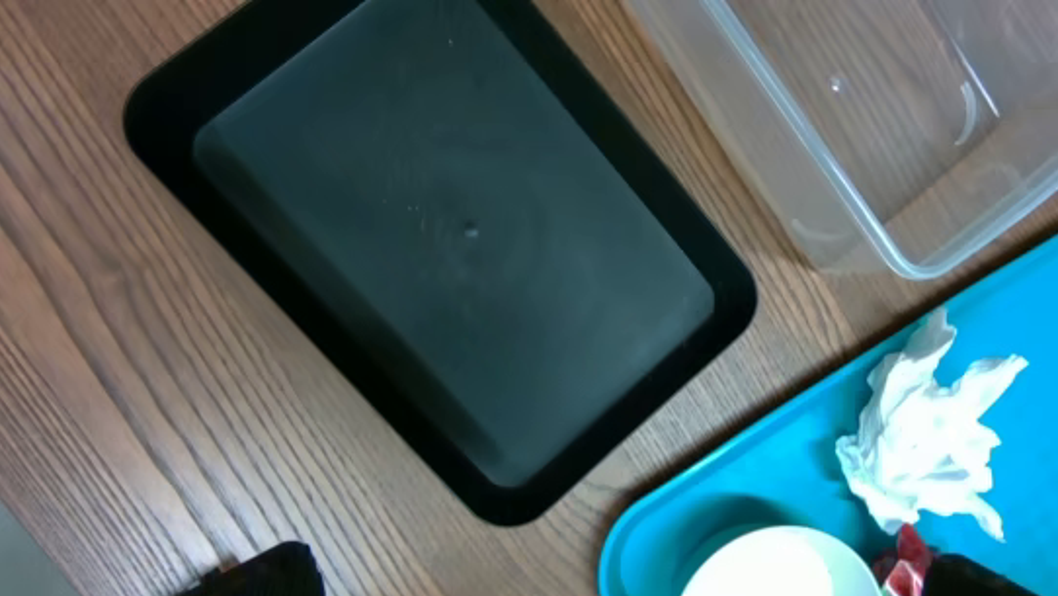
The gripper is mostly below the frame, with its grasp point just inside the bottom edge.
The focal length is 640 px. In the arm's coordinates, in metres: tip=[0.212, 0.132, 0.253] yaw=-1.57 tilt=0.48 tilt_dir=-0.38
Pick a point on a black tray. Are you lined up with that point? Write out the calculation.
Black tray: pixel (393, 145)
Going straight down, the gripper lands at: (531, 406)
Offset right in the image ≈ -0.075 m
Offset up in the image ≈ 0.139 m
Image right, in the arm's axes = (cos(yaw), sin(yaw)) = (cos(-1.57), sin(-1.57)) = (0.001, -1.000)
Image up, in the arm's axes = (-sin(yaw), cos(yaw)) = (1.000, 0.001)
Move = offset right · image right + offset up · image up = -0.075 · (0.001, -1.000) + 0.139 · (1.000, 0.001) = (0.139, 0.075) m
Goal = tip + move = (0.212, 0.132) + (0.139, 0.075) = (0.351, 0.207) m
Length of the move = √(0.139² + 0.075²) = 0.158 m
Lined up (within 0.02 m)? 0.158 ≥ 0.02, so no
